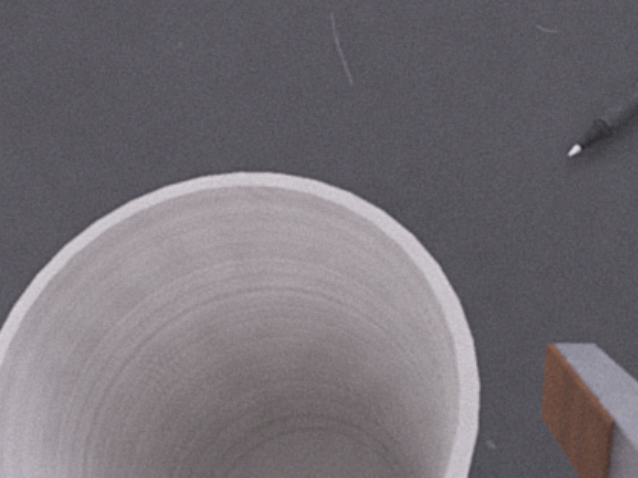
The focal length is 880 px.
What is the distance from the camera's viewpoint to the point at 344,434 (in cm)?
25.5

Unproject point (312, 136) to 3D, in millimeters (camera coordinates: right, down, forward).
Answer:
(-3, -37, 319)

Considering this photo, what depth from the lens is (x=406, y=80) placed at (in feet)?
1.070

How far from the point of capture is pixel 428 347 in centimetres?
17.3

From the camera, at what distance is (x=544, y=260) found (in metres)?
0.280

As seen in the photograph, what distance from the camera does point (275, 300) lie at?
0.676 feet

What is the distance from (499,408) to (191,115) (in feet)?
0.517

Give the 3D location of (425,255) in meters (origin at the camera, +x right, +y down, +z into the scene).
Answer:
(0.019, 0.003, 0.161)

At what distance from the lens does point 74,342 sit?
181 millimetres

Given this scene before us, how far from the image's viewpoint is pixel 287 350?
0.224 m

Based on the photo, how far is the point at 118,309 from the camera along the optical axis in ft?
0.619
